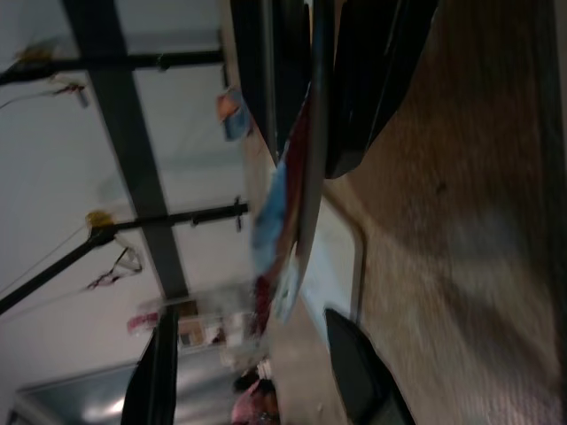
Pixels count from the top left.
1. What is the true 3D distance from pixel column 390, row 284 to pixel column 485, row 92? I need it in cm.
Estimated: 12.1 cm.
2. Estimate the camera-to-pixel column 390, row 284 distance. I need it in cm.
I'd estimate 20.4 cm.
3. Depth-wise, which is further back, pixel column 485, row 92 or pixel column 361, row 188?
Probably pixel column 361, row 188.
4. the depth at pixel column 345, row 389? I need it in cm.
11.0 cm, roughly.
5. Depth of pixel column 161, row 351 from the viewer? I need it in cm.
Around 9.5 cm.
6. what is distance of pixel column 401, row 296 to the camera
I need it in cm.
Close to 19.5 cm.
